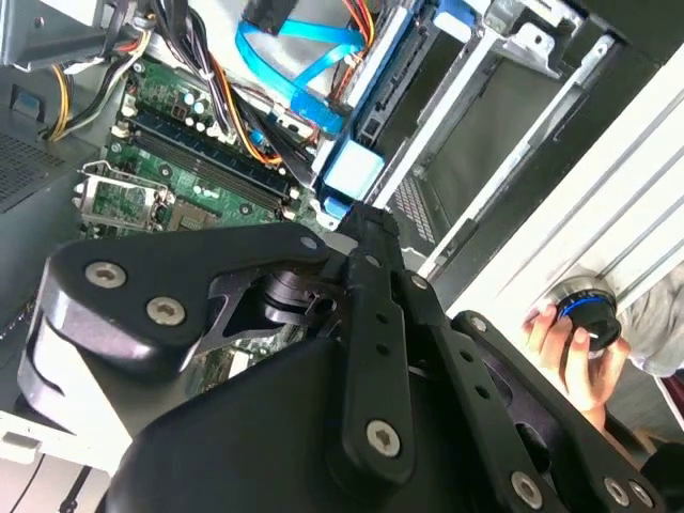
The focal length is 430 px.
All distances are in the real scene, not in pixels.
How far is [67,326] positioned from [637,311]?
83.2cm

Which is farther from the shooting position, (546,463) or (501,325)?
(501,325)

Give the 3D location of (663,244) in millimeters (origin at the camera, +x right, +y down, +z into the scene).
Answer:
(323, -10, 419)

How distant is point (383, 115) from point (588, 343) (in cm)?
32.9

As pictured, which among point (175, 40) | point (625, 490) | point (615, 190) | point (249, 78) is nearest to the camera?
point (625, 490)

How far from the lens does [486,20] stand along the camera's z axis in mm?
182

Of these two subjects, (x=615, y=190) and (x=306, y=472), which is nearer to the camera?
(x=306, y=472)

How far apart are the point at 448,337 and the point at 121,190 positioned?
1.190 feet

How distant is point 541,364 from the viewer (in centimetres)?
42.2

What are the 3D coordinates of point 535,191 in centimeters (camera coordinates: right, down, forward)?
(9.4, -3.0, 20.3)

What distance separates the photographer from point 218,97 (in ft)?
0.926

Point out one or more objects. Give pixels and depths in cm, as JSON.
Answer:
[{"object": "round blue-ringed knob", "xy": [590, 310], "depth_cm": 41.7}]

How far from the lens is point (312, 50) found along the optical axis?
0.332 meters

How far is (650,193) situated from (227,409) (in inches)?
17.96

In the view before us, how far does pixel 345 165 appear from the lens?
21.6cm

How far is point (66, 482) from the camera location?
128.6 centimetres

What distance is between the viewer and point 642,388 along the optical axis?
69.45 inches

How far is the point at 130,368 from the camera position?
66mm
